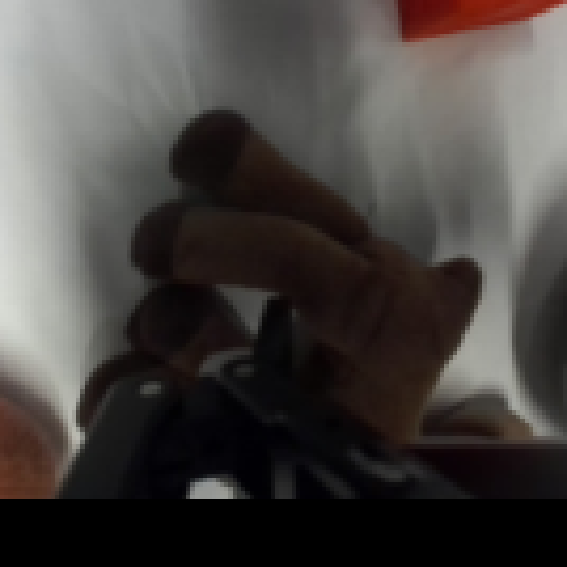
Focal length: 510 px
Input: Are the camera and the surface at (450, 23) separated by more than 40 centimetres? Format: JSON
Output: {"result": false}
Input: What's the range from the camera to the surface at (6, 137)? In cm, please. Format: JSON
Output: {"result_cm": 19.0}
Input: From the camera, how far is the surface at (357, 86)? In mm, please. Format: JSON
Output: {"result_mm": 194}
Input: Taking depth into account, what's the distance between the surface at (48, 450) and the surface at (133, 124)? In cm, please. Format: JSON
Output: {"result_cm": 12.6}
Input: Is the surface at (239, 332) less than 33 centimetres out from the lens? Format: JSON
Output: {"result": true}
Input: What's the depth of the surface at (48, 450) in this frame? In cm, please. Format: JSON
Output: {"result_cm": 20.8}
